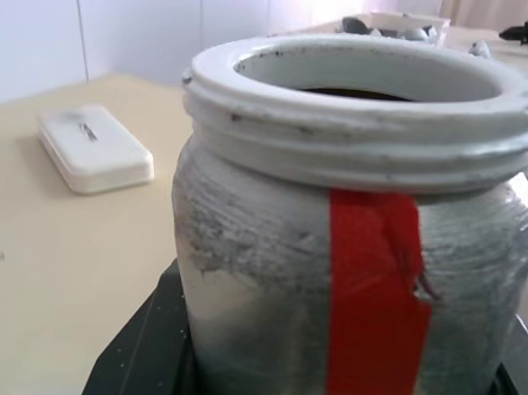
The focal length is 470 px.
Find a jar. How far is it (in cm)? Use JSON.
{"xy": [353, 200], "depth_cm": 5.4}
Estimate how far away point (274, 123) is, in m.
0.051
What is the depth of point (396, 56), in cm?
6.9
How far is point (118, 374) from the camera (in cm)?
6.1
